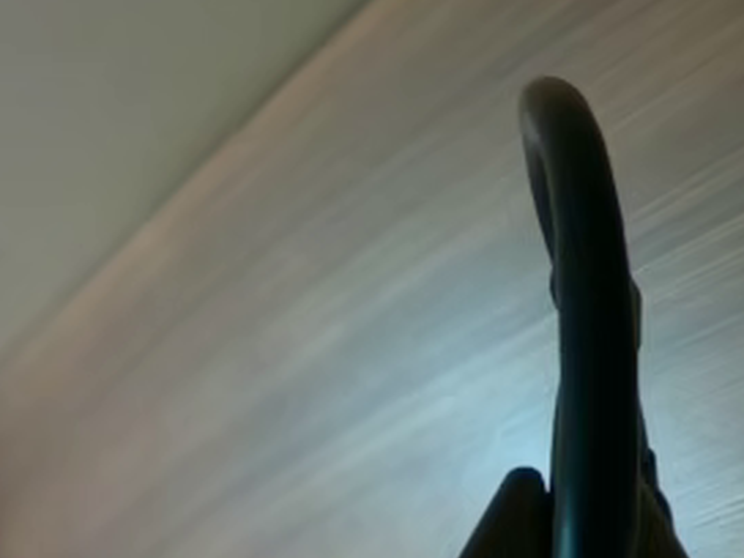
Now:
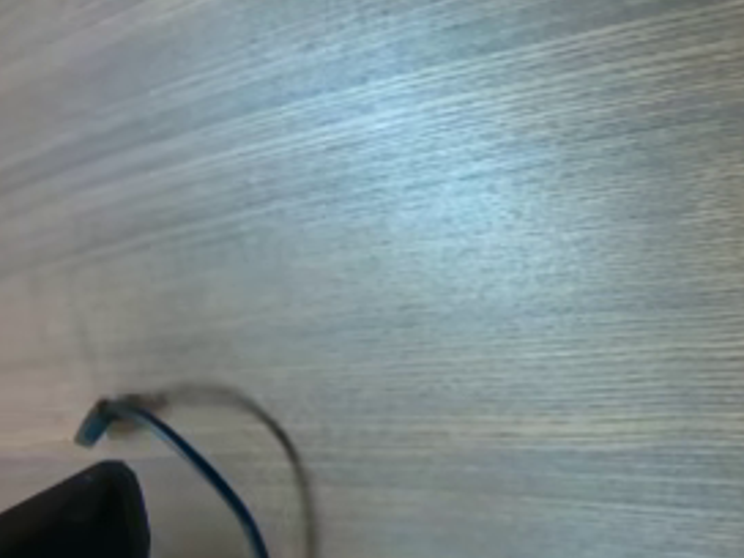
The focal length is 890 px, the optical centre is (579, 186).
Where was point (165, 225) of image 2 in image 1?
[308, 527]
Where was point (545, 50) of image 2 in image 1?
[534, 331]
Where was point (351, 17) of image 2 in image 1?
[411, 340]
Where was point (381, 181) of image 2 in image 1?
[450, 452]
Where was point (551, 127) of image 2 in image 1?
[548, 383]
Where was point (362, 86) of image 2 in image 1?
[425, 386]
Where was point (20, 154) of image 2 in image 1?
[203, 498]
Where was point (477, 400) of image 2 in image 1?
out of view
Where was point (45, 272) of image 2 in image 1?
out of view
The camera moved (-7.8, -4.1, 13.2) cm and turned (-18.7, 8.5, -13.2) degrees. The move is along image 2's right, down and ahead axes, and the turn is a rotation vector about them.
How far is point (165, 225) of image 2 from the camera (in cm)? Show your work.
Match in image 1: (308, 527)
Lens distortion: small
Corrected for the turn = (308, 527) rotated by (18.7, -8.5, 13.2) degrees = (137, 149)
Disparity in y = 149 - 225 = -76 px
Pixels from centre = 149 - 186 = -37 px
Depth = (focal length · move down - pixels from centre · move ahead) / disparity = (890 · (-4.1) - (-37) · 13.2) / (-76) = (-3649 - (-488.4)) / (-76) = -3160.6 / (-76) = 41.6 cm
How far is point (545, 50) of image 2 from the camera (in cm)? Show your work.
Match in image 1: (534, 331)
Lens distortion: small
Corrected for the turn = (534, 331) rotated by (18.7, -8.5, 13.2) degrees = (400, 10)
Disparity in x = 400 - 545 = -145 px
Pixels from centre = 400 - 579 = -179 px
Depth = (focal length · move right - pixels from centre · move ahead) / disparity = (890 · (-7.8) - (-179) · 13.2) / (-145) = (-6942 - (-2362.8)) / (-145) = -4579.2 / (-145) = 31.6 cm
